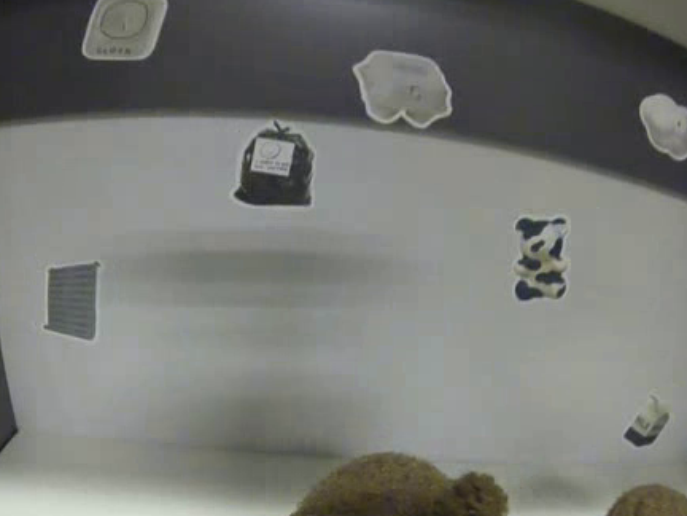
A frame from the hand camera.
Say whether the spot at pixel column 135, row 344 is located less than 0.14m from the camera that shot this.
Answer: no
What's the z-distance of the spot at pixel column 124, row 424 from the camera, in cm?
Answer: Maybe 27.0cm.
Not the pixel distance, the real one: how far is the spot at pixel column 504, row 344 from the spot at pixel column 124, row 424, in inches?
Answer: roughly 9.2in
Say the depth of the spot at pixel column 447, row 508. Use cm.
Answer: About 11.3cm.
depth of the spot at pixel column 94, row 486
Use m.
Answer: Estimated at 0.220m.
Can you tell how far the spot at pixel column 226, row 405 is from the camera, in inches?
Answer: The camera is 10.8in from the spot at pixel column 226, row 405.
